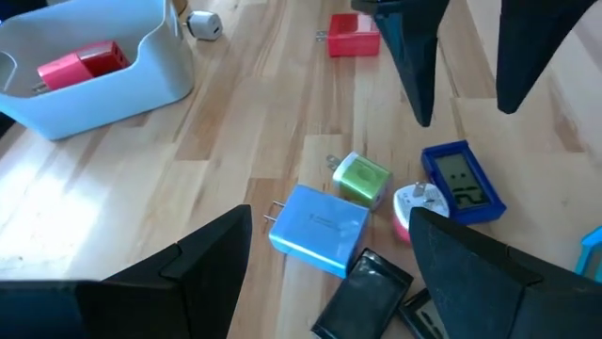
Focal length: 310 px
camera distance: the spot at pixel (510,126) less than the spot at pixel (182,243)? No.
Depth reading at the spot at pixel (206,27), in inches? 15.5 in.
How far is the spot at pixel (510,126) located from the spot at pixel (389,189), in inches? 4.7 in.
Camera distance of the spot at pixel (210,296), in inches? 2.8 in.
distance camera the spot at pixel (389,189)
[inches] 9.4 in.
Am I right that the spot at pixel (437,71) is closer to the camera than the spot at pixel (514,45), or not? No.
